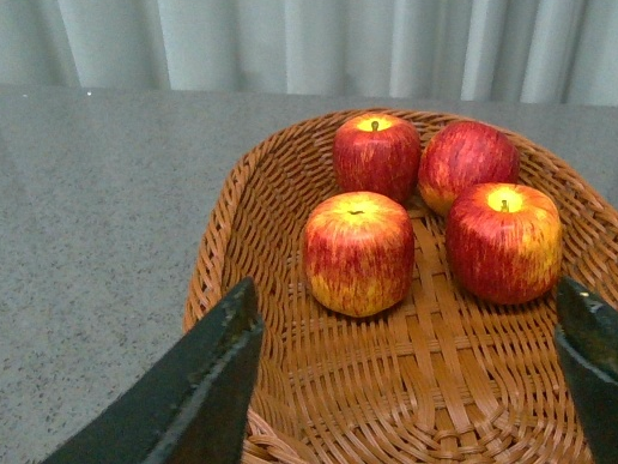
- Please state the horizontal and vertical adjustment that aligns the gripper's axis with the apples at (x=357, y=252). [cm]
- The alignment correction needed for the apples at (x=357, y=252) in gripper coordinates is 0.7 cm to the left and 8.7 cm down.
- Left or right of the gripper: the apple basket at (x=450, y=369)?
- Pretty sure it's right.
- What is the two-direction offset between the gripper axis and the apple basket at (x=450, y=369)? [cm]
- Move 4.2 cm to the right and 14.2 cm down.
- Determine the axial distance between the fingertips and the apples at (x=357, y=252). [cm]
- The apples at (x=357, y=252) is 12.1 cm ahead.
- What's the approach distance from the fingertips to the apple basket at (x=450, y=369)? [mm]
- That'd be 92 mm.
